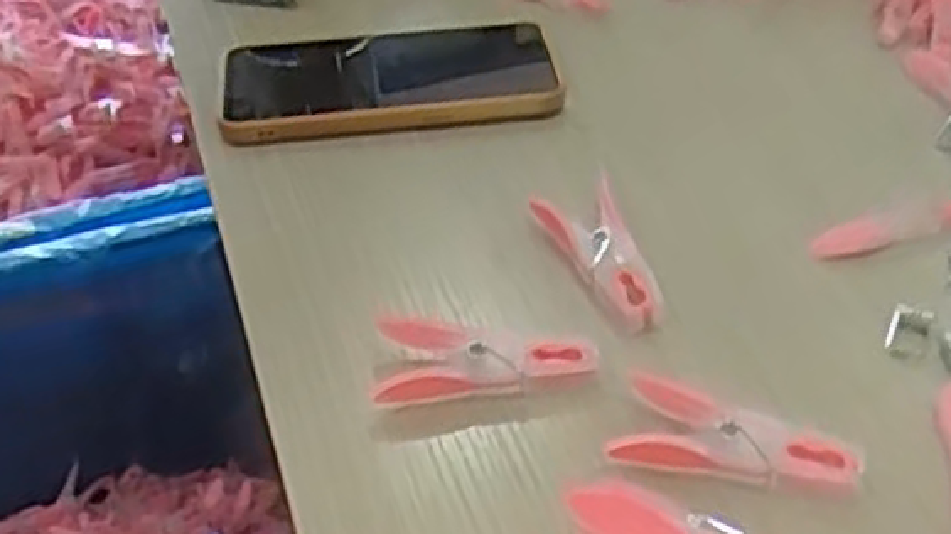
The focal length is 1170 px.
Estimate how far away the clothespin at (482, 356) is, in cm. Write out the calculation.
Edges: (382, 335), (594, 348)
Real size across the line of sight: about 7.4 cm
Size in the image = sqrt((594 - 382)^2 + (348 - 335)^2) = 212 px
Depth = focal length * real size / size in the image = 1170 * 7.4 / 212 = 40.8 cm
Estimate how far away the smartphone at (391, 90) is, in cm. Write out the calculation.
Edges: (220, 99), (557, 68)
Real size across the line of sight: about 16.1 cm
Size in the image = sqrt((557 - 220)^2 + (99 - 68)^2) = 338 px
Depth = focal length * real size / size in the image = 1170 * 16.1 / 338 = 55.7 cm
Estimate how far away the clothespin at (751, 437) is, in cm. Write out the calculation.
Edges: (608, 442), (858, 483)
Real size across the line of sight: about 8.1 cm
Size in the image = sqrt((858 - 608)^2 + (483 - 442)^2) = 253 px
Depth = focal length * real size / size in the image = 1170 * 8.1 / 253 = 37.5 cm
